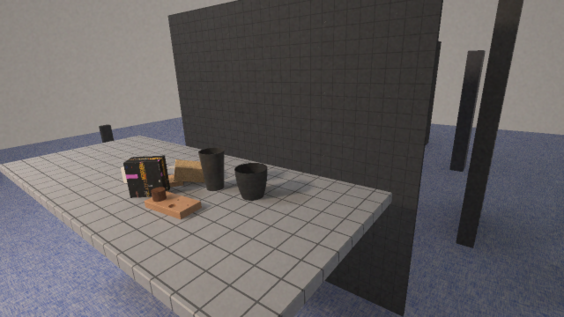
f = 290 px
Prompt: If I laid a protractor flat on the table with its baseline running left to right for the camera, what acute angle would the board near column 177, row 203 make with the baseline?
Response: 31°

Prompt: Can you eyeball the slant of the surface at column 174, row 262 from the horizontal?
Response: 0°

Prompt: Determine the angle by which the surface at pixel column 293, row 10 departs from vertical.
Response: 0°

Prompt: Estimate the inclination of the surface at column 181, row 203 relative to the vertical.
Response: 90°

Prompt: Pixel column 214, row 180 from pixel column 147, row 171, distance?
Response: 169 mm

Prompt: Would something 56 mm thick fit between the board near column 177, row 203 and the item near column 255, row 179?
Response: yes

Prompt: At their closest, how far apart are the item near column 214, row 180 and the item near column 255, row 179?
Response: 53 mm

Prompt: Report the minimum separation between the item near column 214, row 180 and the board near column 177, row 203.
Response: 80 mm

